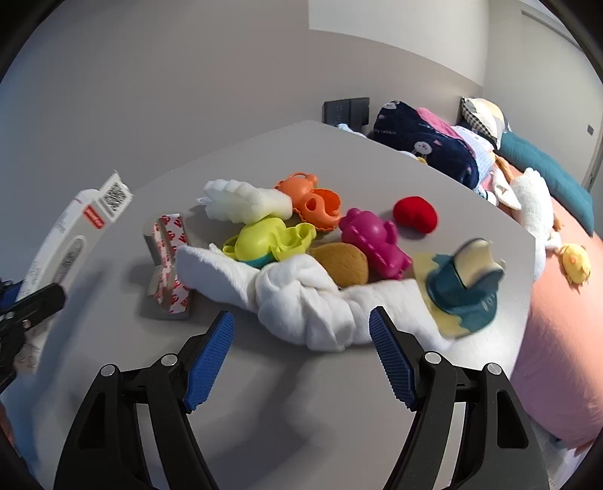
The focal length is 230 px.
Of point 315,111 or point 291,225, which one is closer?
point 291,225

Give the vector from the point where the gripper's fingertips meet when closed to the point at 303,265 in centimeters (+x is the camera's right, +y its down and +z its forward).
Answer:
(0.0, -3.0, 0.2)

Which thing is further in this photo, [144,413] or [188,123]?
[188,123]

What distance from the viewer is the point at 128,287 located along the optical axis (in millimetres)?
178

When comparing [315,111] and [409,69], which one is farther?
[409,69]

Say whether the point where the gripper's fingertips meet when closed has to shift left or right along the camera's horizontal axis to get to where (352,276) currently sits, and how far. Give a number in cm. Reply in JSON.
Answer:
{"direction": "right", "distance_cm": 3.3}

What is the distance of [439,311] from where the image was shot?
0.483 feet

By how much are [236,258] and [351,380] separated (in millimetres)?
122

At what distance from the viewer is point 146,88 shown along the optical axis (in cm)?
20.7

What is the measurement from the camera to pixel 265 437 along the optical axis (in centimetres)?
10.7

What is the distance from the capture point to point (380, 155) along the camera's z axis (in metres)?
0.333

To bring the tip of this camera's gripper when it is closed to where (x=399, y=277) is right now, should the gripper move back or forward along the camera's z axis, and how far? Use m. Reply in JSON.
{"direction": "forward", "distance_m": 0.031}

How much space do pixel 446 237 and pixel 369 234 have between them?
0.374ft

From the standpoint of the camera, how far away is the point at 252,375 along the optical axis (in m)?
0.134

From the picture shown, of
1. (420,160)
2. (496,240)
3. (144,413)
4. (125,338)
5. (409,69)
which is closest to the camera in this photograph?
(144,413)

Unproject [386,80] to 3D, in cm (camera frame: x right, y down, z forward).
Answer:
(25.4, -51.6, 51.4)

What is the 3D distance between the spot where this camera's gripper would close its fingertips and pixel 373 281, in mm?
68

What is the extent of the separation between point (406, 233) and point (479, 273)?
0.098 m

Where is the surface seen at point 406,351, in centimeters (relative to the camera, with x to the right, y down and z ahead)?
(4.0, 3.8, 7.7)

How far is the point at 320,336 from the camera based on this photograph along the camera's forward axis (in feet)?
0.396

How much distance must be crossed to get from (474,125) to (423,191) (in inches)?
62.89

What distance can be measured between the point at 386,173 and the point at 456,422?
0.978ft

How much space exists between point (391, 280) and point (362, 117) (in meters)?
0.559

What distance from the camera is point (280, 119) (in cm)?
40.7

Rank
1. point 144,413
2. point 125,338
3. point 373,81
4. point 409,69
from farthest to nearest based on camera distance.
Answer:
point 409,69, point 373,81, point 125,338, point 144,413

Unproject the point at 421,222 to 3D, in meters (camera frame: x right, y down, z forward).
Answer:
(0.116, -0.030, 0.202)

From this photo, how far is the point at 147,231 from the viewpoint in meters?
0.142
